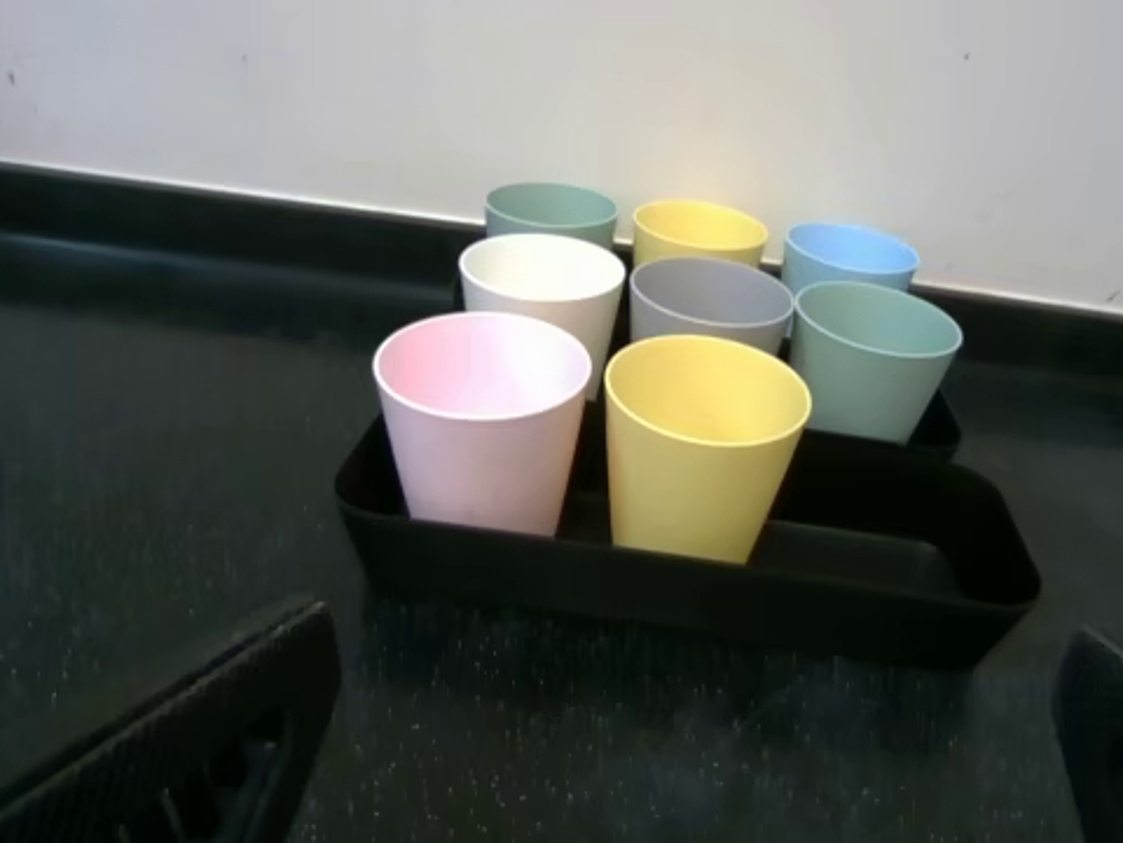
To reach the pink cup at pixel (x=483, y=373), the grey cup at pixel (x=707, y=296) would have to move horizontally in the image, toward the left.
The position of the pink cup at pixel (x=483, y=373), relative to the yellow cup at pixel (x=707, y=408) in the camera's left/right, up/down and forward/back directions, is 9.2cm left, 1.4cm up and 0.7cm back.
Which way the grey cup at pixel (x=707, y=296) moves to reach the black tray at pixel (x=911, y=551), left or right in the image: right.
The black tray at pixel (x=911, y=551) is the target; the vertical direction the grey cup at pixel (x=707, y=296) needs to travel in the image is down.
